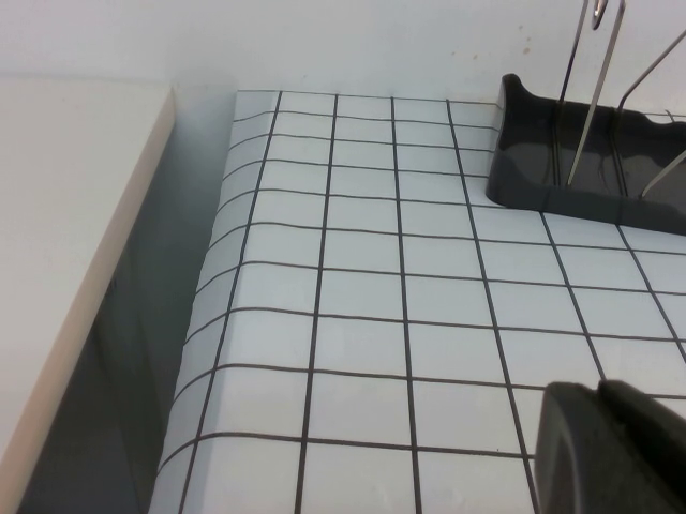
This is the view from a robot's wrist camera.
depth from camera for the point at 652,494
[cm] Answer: 7.5 centimetres
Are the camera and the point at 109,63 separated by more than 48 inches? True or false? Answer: false
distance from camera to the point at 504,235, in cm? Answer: 41.6 centimetres
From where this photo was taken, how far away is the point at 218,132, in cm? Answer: 58.5 centimetres
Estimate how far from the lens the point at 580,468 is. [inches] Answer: 3.2 inches
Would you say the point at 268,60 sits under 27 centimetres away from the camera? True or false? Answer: false
